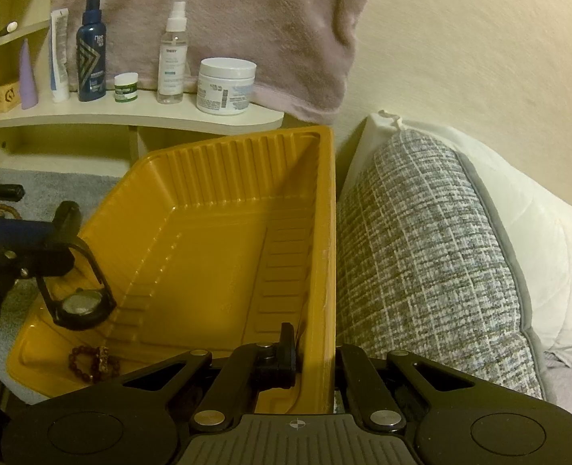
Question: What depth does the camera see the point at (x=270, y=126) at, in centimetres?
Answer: Looks like 32.0 centimetres.

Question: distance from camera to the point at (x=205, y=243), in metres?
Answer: I'd estimate 0.266 metres.

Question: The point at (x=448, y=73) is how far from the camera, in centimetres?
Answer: I'd say 33.8 centimetres.

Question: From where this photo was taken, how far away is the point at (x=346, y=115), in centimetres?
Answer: The point at (x=346, y=115) sits about 40.1 centimetres away.

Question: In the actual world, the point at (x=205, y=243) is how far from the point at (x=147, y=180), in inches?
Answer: They're about 3.9 inches apart.

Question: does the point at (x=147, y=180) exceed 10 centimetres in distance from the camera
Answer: Yes.

